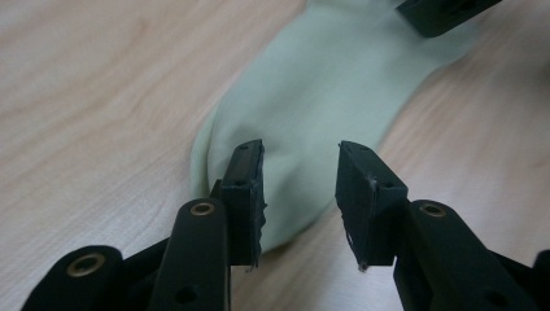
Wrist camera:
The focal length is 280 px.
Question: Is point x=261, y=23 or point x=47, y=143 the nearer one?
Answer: Point x=47, y=143 is closest.

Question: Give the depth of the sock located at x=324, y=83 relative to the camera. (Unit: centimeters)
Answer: Somewhere near 15.2 centimeters.

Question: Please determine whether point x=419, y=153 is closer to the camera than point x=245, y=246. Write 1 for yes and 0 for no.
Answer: 0

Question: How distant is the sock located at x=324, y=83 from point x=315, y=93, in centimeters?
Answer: It's about 1.0 centimeters.

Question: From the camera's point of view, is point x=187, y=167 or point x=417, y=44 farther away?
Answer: The farther one is point x=417, y=44.

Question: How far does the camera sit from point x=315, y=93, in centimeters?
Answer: 14.8 centimeters from the camera.

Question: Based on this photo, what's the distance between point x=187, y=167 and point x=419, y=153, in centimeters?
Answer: roughly 11.7 centimeters

